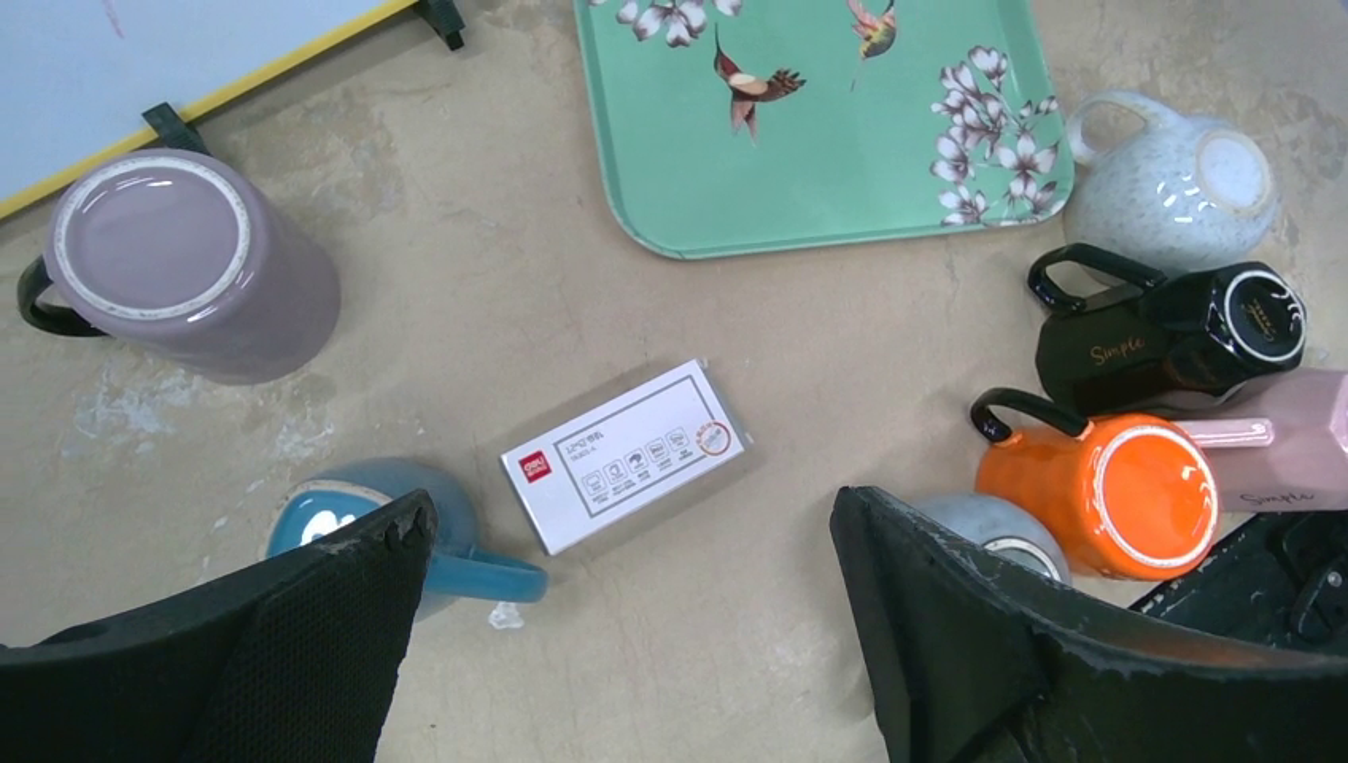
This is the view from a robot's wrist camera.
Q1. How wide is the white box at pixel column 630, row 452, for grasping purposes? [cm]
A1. 5.4

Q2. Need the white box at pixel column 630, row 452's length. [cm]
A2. 11.1

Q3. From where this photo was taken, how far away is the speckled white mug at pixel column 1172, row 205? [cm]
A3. 37.8

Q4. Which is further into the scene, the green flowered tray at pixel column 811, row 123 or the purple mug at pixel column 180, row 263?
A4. green flowered tray

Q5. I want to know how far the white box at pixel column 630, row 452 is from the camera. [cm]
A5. 34.2

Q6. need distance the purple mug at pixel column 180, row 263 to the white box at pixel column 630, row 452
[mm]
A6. 207

